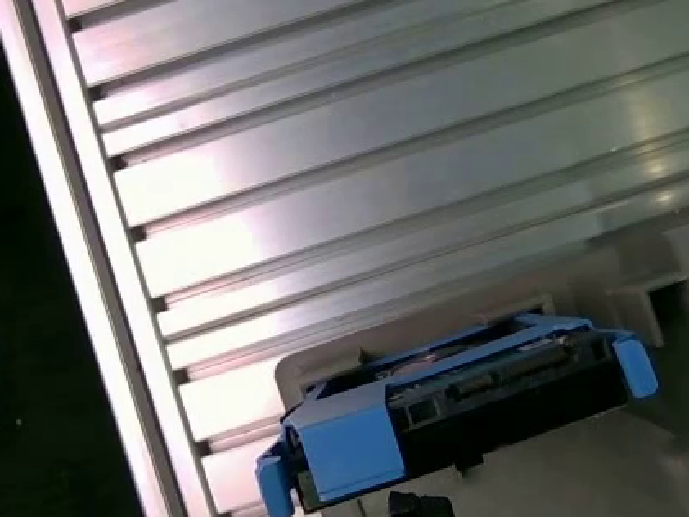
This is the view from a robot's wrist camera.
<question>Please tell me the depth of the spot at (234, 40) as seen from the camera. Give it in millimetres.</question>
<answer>The camera is 354 mm from the spot at (234, 40).</answer>
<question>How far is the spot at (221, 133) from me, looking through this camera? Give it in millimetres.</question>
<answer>That's 354 mm.</answer>
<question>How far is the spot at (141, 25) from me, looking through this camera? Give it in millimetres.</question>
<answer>About 357 mm.</answer>
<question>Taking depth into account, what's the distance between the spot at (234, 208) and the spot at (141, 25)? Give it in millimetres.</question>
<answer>It comes to 112 mm.</answer>
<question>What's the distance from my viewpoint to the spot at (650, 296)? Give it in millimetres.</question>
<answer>320 mm, roughly.</answer>
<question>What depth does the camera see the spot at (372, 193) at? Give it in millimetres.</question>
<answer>Roughly 346 mm from the viewpoint.</answer>
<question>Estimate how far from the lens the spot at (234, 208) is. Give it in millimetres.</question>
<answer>About 351 mm.</answer>
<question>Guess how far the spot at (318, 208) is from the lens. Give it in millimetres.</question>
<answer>The spot at (318, 208) sits about 347 mm away.</answer>
